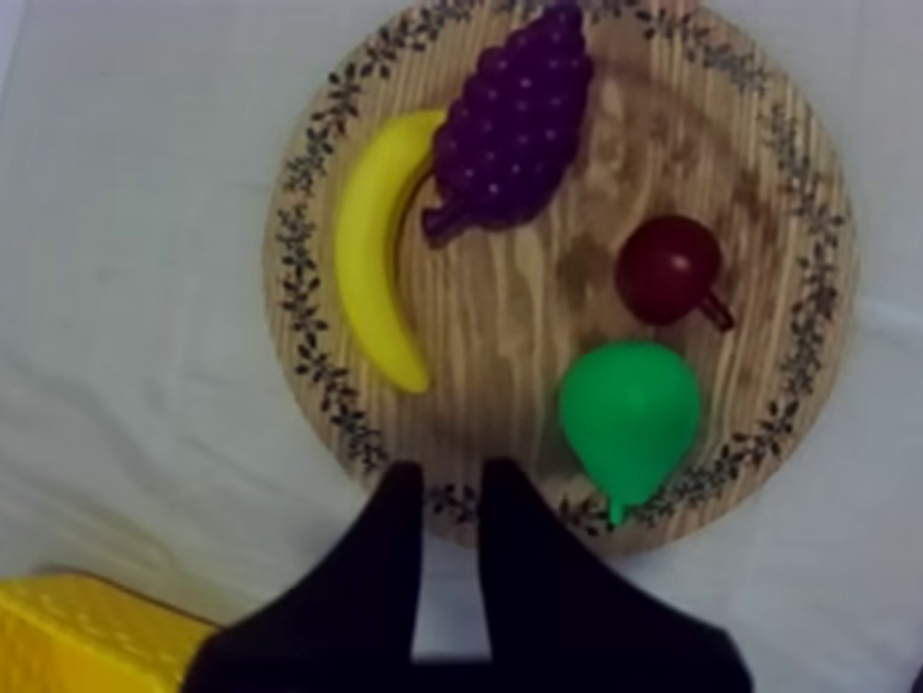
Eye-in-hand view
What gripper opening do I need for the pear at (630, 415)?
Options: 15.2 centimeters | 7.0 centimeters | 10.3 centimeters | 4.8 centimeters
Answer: 7.0 centimeters
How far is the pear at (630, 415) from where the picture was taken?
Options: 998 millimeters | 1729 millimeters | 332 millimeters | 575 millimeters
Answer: 332 millimeters
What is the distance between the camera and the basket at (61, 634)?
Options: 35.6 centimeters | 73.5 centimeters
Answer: 35.6 centimeters
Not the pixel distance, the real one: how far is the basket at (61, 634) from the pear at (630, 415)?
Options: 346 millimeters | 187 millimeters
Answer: 346 millimeters
